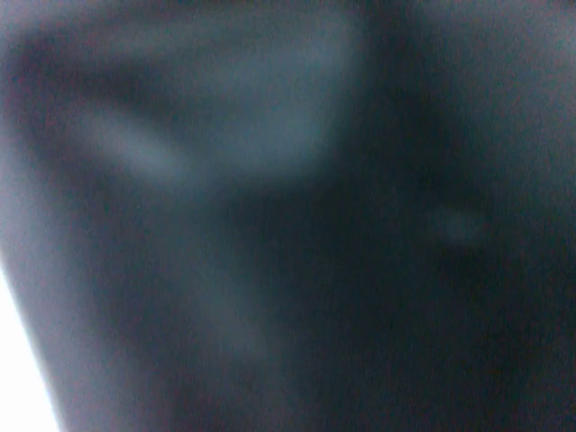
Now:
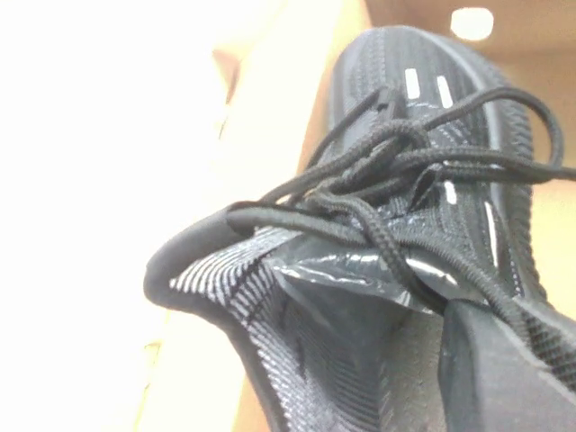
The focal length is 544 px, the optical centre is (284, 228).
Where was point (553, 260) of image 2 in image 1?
out of view
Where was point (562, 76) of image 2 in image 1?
out of view
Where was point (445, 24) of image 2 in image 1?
out of view
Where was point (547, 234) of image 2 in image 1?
out of view
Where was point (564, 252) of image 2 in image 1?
out of view
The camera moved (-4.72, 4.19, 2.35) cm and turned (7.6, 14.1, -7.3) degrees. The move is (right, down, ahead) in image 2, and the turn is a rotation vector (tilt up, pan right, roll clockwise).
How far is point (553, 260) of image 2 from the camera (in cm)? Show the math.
In image 1: out of view, so can't triangulate
Depth by eye ~ 31.7 cm
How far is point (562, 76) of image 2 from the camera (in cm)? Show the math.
In image 1: out of view, so can't triangulate
Depth by eye ~ 33.6 cm
